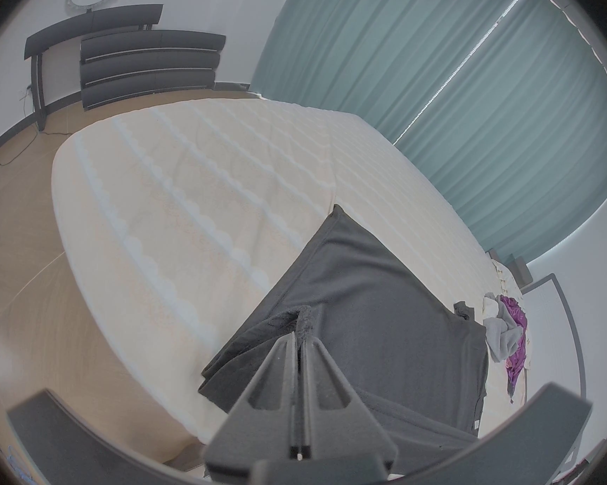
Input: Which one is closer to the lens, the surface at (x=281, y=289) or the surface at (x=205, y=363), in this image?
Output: the surface at (x=205, y=363)
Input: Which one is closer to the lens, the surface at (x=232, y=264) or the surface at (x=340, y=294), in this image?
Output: the surface at (x=232, y=264)
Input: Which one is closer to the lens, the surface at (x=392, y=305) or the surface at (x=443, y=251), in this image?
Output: the surface at (x=392, y=305)
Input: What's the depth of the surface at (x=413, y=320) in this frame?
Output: approx. 26.0 centimetres
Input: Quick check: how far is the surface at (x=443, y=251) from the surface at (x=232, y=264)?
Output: approx. 59.6 centimetres
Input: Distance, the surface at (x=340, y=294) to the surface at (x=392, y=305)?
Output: approx. 10.4 centimetres
